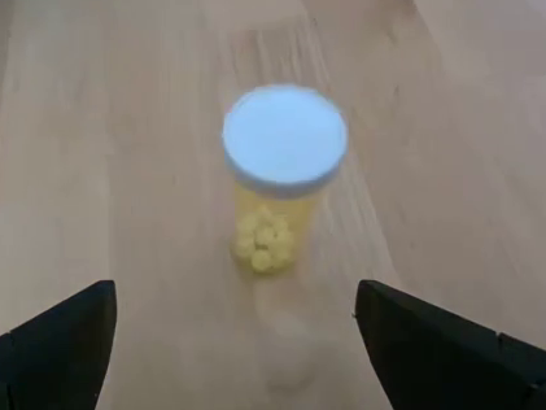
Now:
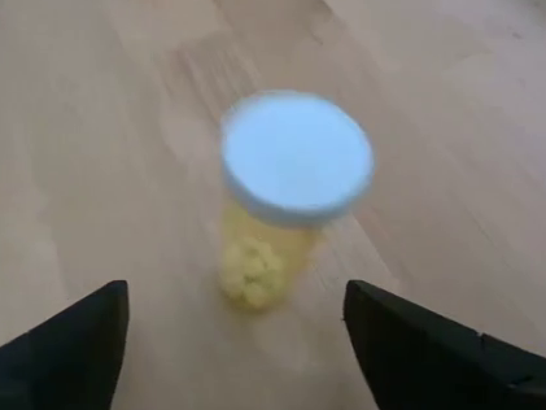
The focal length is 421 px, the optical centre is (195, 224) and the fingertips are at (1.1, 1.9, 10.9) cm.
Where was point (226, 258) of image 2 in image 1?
[241, 225]
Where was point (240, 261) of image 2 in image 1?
[253, 229]
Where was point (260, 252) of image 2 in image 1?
[272, 223]
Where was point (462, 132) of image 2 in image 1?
[514, 146]
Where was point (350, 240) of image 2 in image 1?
[364, 226]
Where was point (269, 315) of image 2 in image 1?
[272, 279]
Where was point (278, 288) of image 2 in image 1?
[283, 256]
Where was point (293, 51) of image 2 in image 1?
[366, 46]
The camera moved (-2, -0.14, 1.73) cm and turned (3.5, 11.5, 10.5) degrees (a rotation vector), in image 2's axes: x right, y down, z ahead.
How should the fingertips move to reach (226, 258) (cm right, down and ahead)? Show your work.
Same point in image 1: (241, 225)
Lens distortion: small
Corrected for the turn = (241, 225) rotated by (-3.5, -11.5, -10.5) degrees = (158, 250)
Shift in x = 158 - 226 = -68 px
Pixels from centre = 158 - 195 = -37 px
Depth = (focal length * move right - pixels from centre * move ahead) / shift = (421 * (-2) - (-37) * 1.73) / (-68) = (-842 - (-64.01)) / (-68) = -777.99 / (-68) = 11.4 cm
Right of the camera = (x - centre x) * depth / focal length = (226 - 195) * 11.4 / 421 = 0.8 cm
Down from the camera = (y - centre y) * depth / focal length = (258 - 224) * 11.4 / 421 = 0.9 cm
Offset = (right, down, depth) - fingertips = (0.8, 0.9, 11.4) - (1.1, 1.9, 10.9) = (-0.3, -1.0, 0.5) cm
Would the fingertips close on that exact spot? maybe
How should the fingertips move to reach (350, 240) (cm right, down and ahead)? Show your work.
Same point in image 1: (364, 226)
Lens distortion: small
Corrected for the turn = (364, 226) rotated by (-3.5, -11.5, -10.5) degrees = (272, 229)
Shift in x = 272 - 350 = -78 px
Pixels from centre = 272 - 195 = 77 px
Depth = (focal length * move right - pixels from centre * move ahead) / shift = (421 * (-2) - 77 * 1.73) / (-78) = (-842 - 133.21) / (-78) = -975.21 / (-78) = 12.5 cm
Right of the camera = (x - centre x) * depth / focal length = (350 - 195) * 12.5 / 421 = 4.6 cm
Down from the camera = (y - centre y) * depth / focal length = (240 - 224) * 12.5 / 421 = 0.5 cm
Offset = (right, down, depth) - fingertips = (4.6, 0.5, 12.5) - (1.1, 1.9, 10.9) = (3.5, -1.4, 1.6) cm
Would the fingertips close on that exact spot? no
